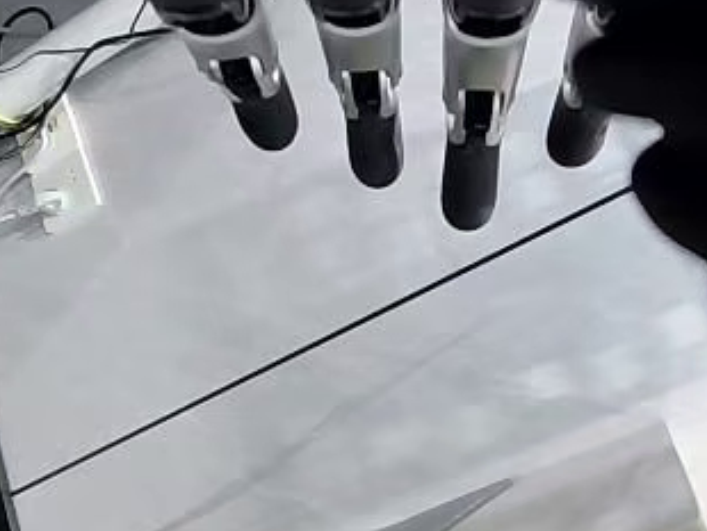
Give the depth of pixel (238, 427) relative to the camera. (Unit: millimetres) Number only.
756

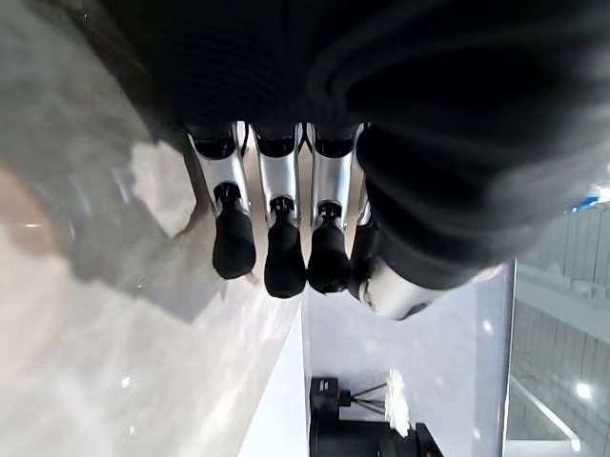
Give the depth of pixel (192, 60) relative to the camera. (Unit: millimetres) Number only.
66

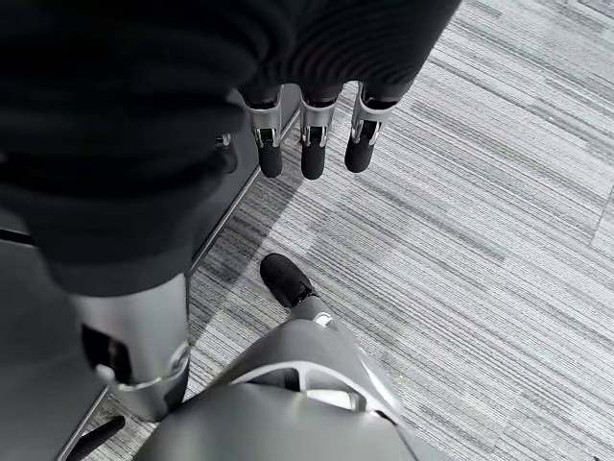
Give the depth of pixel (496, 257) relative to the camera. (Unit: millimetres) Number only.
558

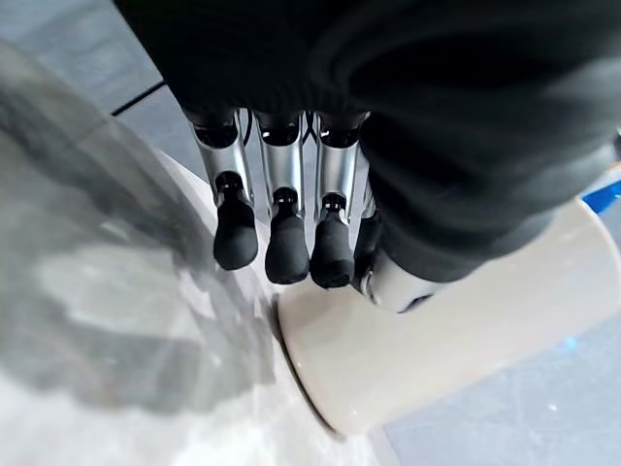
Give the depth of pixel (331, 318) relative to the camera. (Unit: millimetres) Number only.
158

